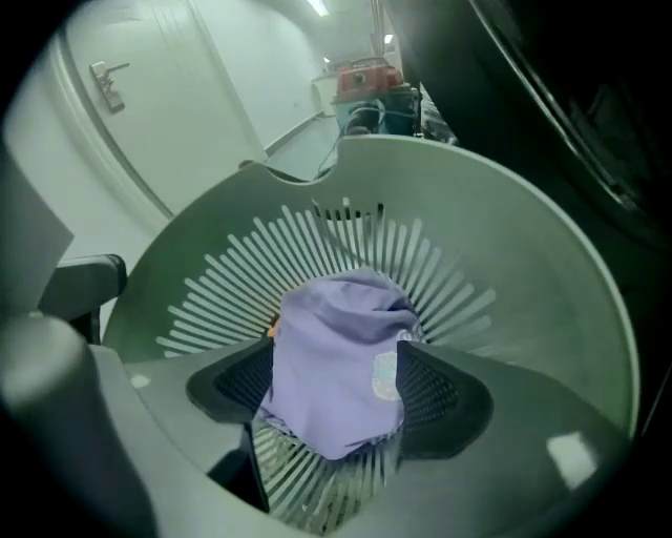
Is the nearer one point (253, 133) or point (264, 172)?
point (264, 172)

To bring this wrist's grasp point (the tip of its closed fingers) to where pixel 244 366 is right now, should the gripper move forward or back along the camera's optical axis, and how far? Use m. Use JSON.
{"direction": "back", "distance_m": 0.053}

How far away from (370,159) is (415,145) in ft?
0.14

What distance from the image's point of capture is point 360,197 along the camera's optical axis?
149 mm

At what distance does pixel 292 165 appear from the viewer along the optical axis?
890 mm

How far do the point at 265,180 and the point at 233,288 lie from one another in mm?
154

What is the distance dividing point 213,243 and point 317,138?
1544mm

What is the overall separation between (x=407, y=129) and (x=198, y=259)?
25.55 inches

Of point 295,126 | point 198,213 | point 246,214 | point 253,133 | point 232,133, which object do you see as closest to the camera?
point 198,213

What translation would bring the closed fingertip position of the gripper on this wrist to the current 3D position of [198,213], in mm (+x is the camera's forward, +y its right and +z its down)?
(30, -143, -112)

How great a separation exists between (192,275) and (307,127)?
2431 mm

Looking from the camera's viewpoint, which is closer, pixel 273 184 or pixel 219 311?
pixel 273 184

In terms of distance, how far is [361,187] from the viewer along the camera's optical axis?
0.14 m

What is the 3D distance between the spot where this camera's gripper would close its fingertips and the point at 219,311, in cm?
18.5

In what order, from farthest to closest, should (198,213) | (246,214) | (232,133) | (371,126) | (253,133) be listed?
1. (253,133)
2. (232,133)
3. (371,126)
4. (246,214)
5. (198,213)

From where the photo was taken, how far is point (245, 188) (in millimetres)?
152

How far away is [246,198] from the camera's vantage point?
0.16m

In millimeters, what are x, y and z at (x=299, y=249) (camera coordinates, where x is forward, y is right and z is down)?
(226, -53, -26)

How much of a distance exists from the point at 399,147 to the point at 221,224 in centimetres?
19.6

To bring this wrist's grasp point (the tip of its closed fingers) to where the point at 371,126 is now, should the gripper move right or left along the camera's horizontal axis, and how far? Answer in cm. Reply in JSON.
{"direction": "right", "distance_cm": 11.0}

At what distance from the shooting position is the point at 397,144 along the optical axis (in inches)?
3.55

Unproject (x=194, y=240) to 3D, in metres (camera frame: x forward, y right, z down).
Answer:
(0.145, -0.163, -0.031)

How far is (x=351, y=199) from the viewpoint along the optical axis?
6.11 inches

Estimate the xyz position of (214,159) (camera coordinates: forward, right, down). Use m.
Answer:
(0.714, -0.745, -0.666)

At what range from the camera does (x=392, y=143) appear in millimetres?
92

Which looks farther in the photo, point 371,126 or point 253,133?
point 253,133

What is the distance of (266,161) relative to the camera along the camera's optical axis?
112.7 cm
